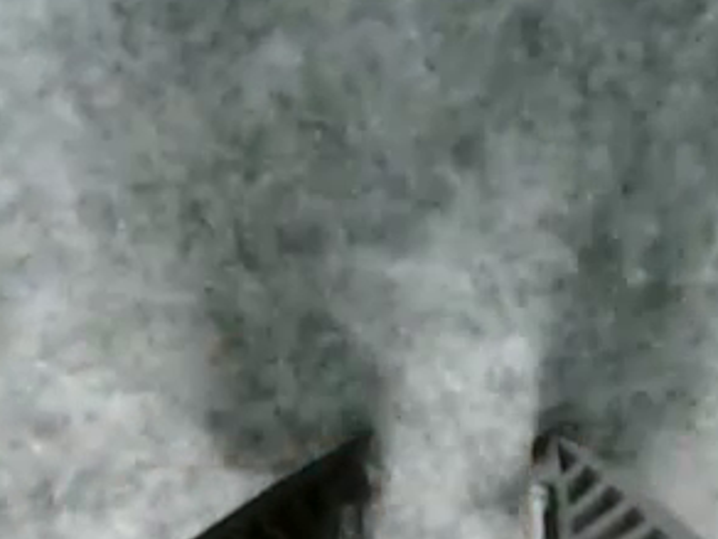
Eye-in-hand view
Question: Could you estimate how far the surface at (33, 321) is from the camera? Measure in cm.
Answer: 11.3cm

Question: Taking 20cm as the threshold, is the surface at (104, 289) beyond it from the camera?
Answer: no

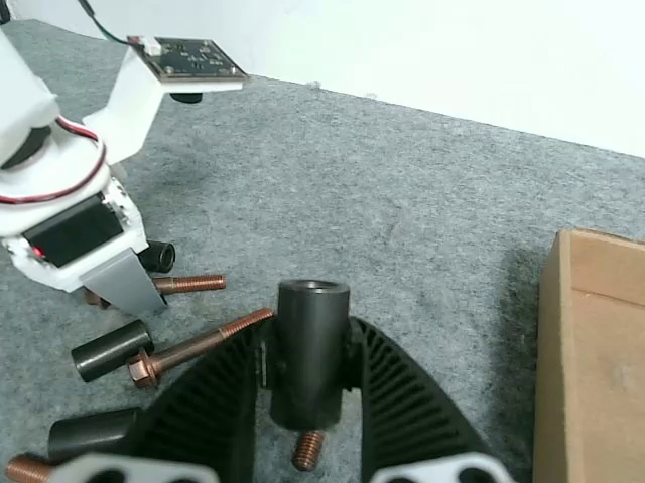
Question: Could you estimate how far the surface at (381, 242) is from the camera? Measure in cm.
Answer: 29.3cm

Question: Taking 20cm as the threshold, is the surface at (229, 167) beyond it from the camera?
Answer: yes

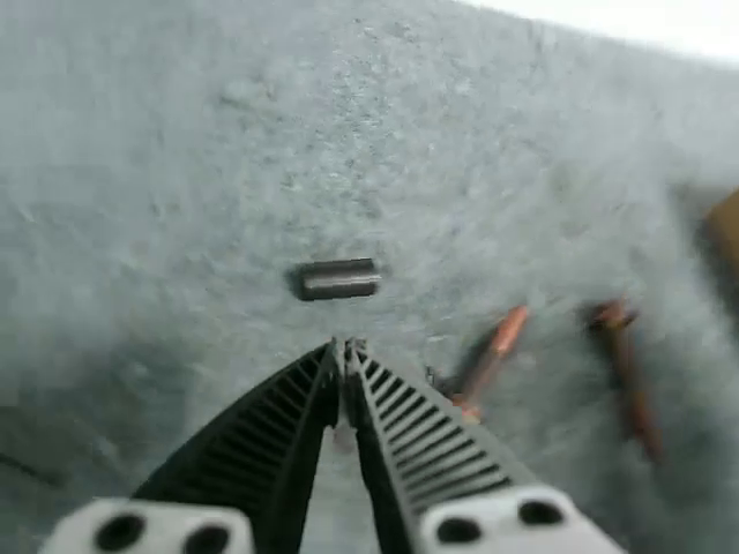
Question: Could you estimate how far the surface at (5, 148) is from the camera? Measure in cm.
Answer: 25.1cm

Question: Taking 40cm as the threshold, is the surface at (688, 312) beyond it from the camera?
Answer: no

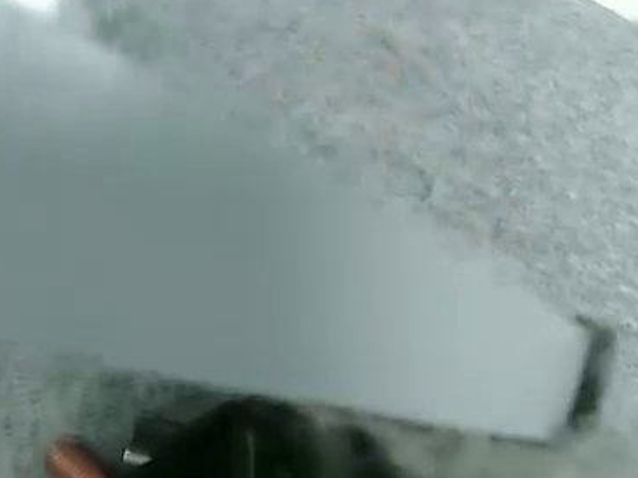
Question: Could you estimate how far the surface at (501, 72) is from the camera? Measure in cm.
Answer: 37.7cm

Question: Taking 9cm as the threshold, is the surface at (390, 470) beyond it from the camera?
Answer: yes

